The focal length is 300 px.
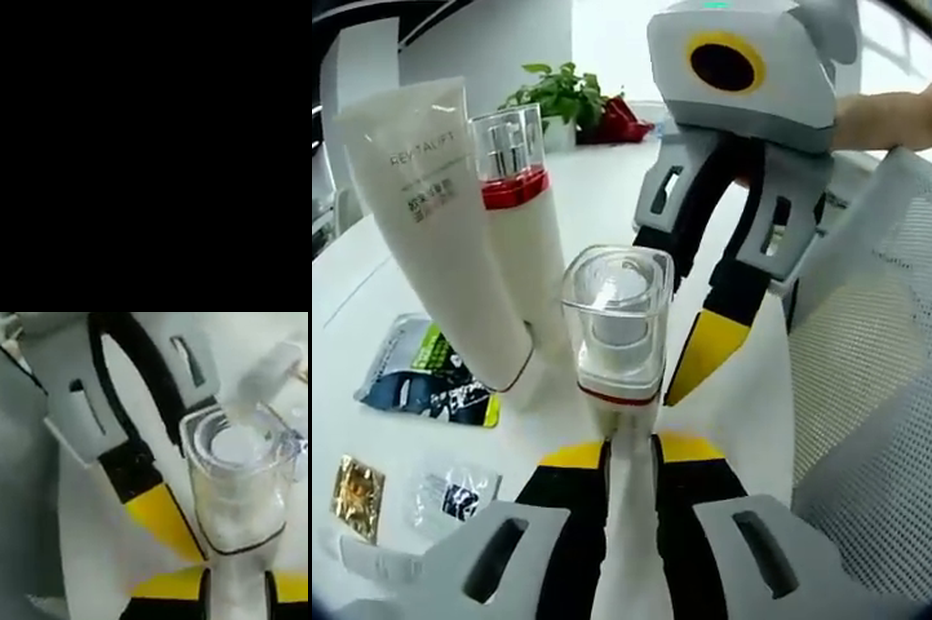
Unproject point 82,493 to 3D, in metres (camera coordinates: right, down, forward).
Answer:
(-0.058, 0.022, 0.238)

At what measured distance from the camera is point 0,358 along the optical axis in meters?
0.26

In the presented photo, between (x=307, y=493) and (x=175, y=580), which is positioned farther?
(x=307, y=493)

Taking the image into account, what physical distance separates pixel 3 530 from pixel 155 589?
16.0 centimetres

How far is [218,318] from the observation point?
1.304ft

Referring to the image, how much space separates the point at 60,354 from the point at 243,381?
182 mm

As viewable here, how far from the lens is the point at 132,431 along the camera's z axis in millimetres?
132

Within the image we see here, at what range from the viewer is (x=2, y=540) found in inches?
7.87

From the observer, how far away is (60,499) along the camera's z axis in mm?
240

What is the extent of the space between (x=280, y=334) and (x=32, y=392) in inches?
12.28

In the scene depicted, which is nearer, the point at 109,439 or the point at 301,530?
the point at 109,439

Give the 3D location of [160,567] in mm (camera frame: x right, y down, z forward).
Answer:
(1, 64, 184)

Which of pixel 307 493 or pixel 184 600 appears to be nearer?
pixel 184 600

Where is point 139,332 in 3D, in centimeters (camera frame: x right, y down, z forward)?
(-1.0, -6.1, 13.2)

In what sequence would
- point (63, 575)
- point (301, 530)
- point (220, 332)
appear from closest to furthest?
point (301, 530), point (63, 575), point (220, 332)

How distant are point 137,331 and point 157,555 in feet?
0.43

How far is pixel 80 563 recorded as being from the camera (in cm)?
19.9

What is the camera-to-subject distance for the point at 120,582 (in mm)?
184

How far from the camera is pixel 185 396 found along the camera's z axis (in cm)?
13.7

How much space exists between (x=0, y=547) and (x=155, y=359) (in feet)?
0.56

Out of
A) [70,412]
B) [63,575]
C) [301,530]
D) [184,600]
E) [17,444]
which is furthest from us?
[17,444]

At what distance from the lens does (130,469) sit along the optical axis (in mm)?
130

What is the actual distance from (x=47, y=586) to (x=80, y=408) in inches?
6.43
